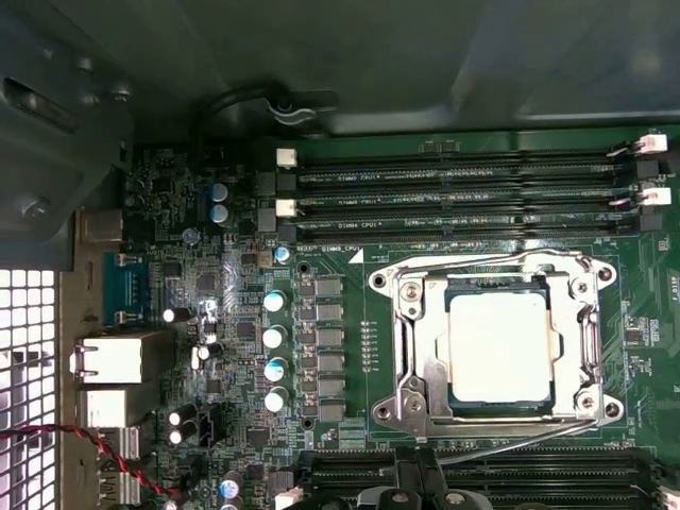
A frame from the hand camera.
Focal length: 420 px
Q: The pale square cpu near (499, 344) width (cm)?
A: 4.0 centimetres
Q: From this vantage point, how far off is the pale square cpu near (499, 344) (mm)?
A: 168 millimetres
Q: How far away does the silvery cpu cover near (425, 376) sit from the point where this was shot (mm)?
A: 171 millimetres
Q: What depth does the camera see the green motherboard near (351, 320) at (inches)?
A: 7.1 inches
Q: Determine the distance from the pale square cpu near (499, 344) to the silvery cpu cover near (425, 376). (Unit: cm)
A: 3.2 centimetres
